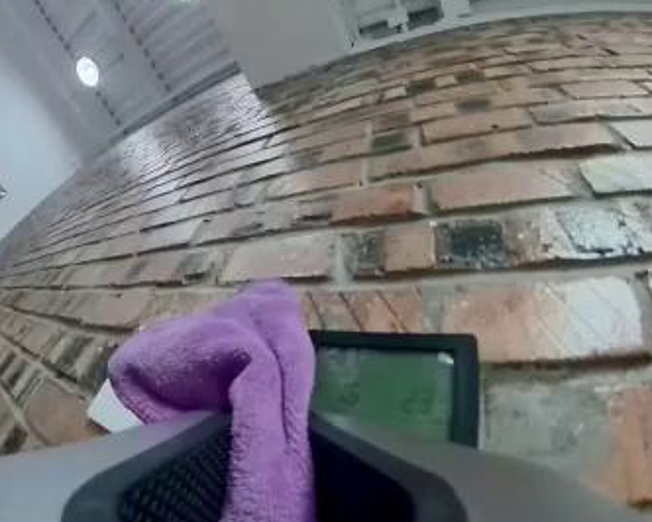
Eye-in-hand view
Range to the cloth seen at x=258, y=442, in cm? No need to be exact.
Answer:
9cm
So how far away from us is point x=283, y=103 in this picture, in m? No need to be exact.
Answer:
0.67m
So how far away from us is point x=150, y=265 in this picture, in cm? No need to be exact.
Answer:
31cm
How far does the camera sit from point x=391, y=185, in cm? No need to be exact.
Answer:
26cm
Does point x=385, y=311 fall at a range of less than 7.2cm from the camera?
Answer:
Nope
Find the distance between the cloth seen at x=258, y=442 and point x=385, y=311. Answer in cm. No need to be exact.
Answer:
11cm
